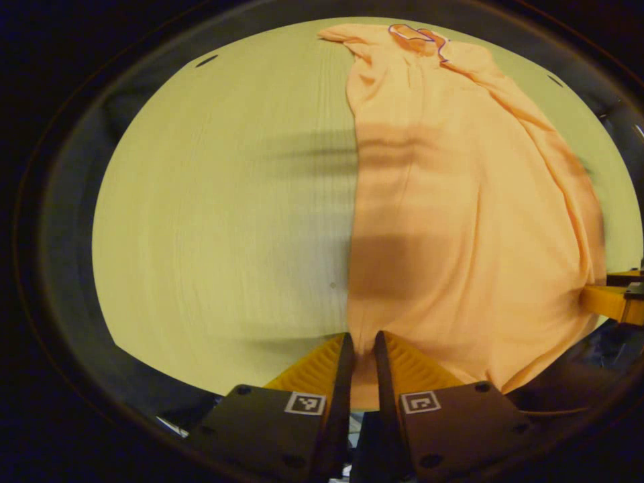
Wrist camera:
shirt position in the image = 471,221
